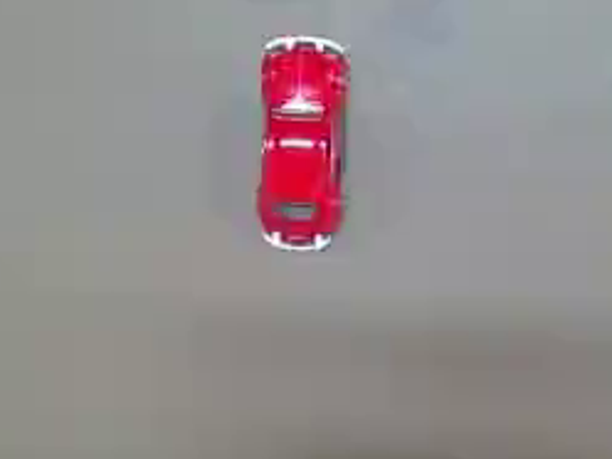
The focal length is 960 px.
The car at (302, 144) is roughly 4.4 cm across.
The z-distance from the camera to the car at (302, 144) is 51.0 cm.
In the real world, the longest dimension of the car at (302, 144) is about 11.6 cm.
